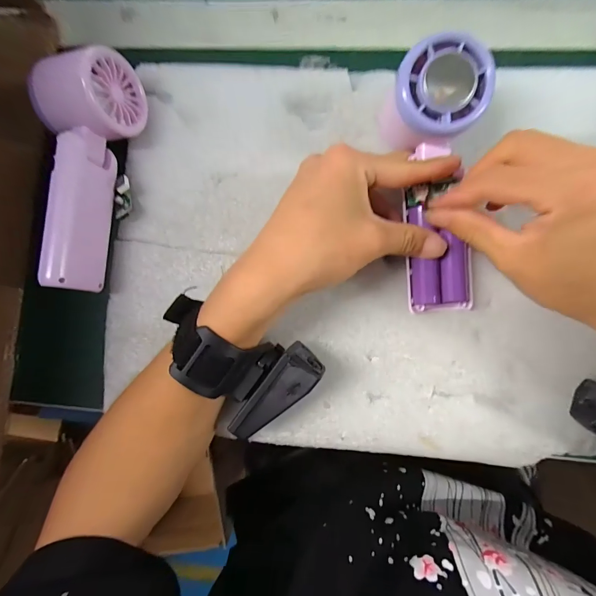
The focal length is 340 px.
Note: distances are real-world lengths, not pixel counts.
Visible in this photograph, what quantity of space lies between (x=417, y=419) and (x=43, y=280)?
0.27 metres

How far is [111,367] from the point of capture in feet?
0.87

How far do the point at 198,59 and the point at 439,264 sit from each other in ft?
0.81

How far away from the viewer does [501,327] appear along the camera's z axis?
244 mm

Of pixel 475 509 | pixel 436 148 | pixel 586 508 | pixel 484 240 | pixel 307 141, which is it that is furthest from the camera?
pixel 586 508

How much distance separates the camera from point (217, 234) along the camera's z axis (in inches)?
10.33

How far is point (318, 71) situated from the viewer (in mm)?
262

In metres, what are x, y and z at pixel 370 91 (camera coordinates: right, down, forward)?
(0.055, -0.155, 0.257)

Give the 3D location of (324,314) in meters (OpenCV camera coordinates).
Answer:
(0.020, 0.012, 0.252)

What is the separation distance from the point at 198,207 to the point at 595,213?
0.24 m

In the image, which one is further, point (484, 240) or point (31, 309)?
point (31, 309)

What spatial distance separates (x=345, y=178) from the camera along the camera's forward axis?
18.6 cm

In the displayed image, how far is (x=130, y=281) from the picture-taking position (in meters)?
0.26

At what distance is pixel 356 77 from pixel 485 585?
0.34m

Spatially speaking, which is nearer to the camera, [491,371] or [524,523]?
[491,371]

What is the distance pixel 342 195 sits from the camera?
0.610 feet

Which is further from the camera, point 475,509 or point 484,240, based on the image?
point 475,509

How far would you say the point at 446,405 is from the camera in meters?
0.24

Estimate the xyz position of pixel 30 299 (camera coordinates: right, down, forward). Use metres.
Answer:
(-0.245, 0.001, 0.312)

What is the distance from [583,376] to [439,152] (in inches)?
7.17

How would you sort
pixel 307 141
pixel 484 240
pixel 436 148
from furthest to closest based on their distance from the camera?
pixel 307 141 → pixel 436 148 → pixel 484 240

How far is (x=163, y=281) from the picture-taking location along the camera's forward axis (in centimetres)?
26.0

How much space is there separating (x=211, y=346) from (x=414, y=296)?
139 millimetres
